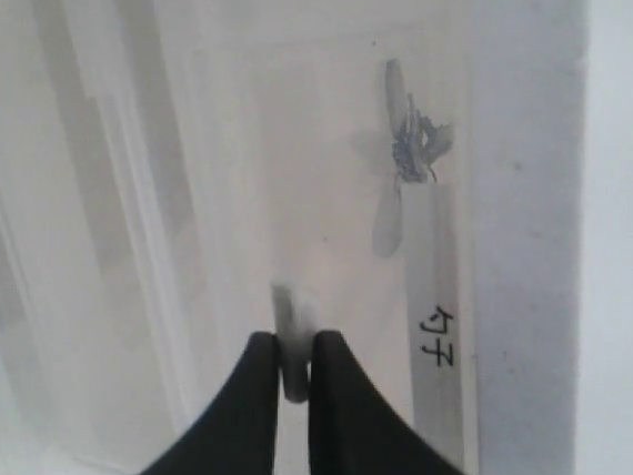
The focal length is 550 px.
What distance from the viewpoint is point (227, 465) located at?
0.07m

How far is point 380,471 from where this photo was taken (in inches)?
2.75

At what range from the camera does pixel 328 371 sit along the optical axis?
0.10 metres

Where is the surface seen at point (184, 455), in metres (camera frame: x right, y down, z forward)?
(-0.017, 0.028, 0.071)

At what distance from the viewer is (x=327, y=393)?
9.5 cm

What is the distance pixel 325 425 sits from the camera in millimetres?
82

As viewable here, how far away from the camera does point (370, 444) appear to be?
0.08 m

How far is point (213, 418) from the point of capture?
81mm

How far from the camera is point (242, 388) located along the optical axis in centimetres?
9.0

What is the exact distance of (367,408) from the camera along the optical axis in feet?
0.28
